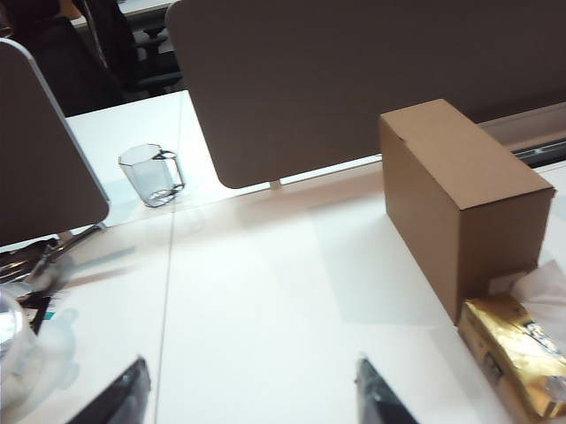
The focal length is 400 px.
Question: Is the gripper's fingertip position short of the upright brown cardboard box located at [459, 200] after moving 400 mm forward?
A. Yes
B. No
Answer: B. No

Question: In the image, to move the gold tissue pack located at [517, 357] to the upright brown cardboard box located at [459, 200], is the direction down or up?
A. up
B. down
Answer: A. up

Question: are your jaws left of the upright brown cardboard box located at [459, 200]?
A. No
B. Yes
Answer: B. Yes

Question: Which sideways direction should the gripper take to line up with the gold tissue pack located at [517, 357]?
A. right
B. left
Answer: A. right

